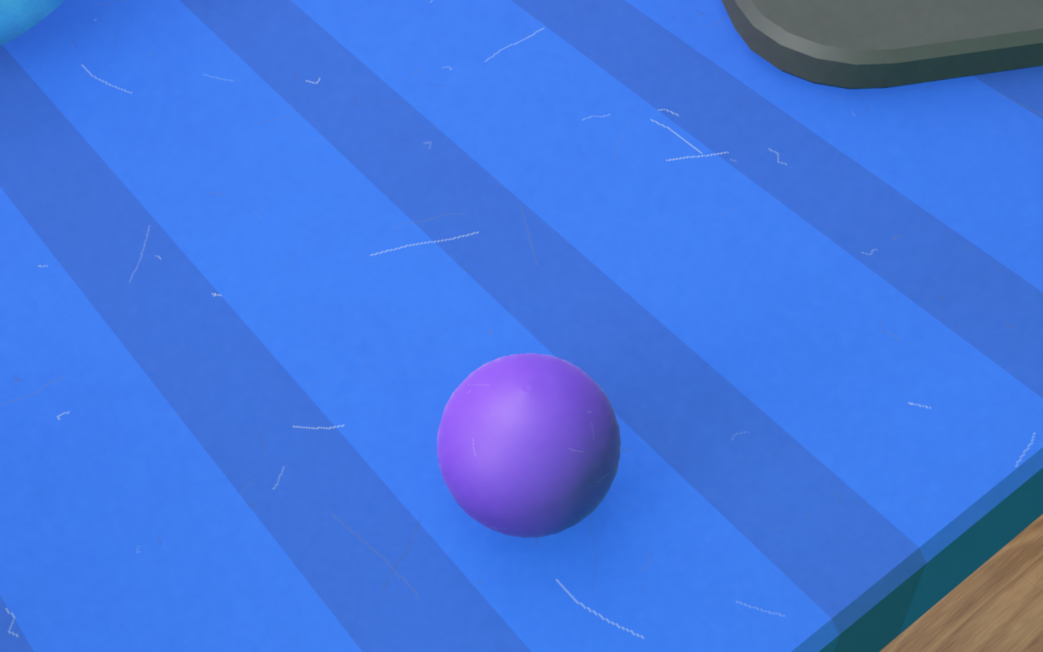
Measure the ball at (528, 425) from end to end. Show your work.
True span: about 2.7 cm
Endpoints: (528, 354), (528, 537)
Span in the image = 537 - 354 = 183 px
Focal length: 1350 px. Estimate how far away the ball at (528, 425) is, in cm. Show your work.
Depth = focal length * true span / span in the image = 1350 * 2.7 / 183 = 19.9 cm
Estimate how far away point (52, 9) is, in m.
0.283
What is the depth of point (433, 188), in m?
0.262
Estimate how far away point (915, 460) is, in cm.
21.8
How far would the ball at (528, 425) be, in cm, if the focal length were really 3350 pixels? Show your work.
Depth = focal length * true span / span in the image = 3350 * 2.7 / 183 = 49.4 cm
